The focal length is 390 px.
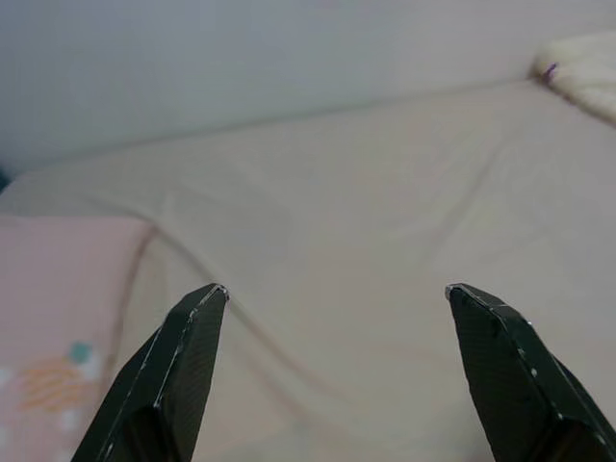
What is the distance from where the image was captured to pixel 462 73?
0.908 m

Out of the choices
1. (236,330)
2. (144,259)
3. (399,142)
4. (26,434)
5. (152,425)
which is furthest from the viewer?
(399,142)

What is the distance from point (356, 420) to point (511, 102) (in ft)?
2.568

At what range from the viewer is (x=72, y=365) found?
406mm

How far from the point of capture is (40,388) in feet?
1.221

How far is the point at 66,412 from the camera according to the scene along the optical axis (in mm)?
374

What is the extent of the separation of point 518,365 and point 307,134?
0.793 meters

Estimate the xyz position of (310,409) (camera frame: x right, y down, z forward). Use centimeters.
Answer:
(-0.1, 18.8, 41.3)

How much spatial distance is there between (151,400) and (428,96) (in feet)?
3.149

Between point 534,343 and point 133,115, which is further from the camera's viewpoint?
point 133,115

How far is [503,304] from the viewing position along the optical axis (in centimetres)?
9.2

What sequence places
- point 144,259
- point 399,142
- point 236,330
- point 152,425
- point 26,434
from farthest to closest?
point 399,142 → point 144,259 → point 236,330 → point 26,434 → point 152,425

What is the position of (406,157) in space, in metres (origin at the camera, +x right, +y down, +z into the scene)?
(0.184, -0.142, 0.762)

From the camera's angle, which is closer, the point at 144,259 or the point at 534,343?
the point at 534,343

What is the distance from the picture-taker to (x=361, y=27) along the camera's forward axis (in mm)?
803

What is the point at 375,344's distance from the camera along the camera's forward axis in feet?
1.506

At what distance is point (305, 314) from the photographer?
498 mm

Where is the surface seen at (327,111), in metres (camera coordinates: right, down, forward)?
(0.038, -0.274, 0.905)

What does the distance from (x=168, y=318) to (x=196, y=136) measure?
0.843 meters

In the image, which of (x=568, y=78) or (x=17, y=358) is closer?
(x=17, y=358)

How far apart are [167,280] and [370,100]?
60.8 centimetres

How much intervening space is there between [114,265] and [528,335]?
1.841 ft

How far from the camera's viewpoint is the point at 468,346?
0.334 ft
